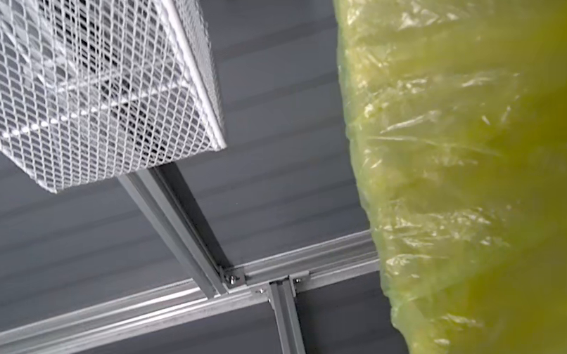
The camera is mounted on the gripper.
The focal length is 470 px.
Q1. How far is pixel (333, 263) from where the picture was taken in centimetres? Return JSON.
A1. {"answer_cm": 67.2}

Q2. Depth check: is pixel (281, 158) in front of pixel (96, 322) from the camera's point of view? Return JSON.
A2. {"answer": true}

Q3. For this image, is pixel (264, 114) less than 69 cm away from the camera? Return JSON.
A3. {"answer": true}

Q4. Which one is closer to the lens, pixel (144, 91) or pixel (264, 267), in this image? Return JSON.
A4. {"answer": "pixel (144, 91)"}

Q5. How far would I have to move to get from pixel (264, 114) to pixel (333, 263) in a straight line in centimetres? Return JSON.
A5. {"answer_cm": 29.8}

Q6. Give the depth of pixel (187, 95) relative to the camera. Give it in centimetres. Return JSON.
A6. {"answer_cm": 22.8}

